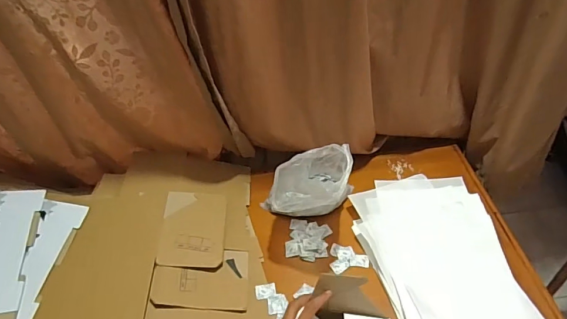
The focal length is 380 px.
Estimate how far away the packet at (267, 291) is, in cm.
79.8
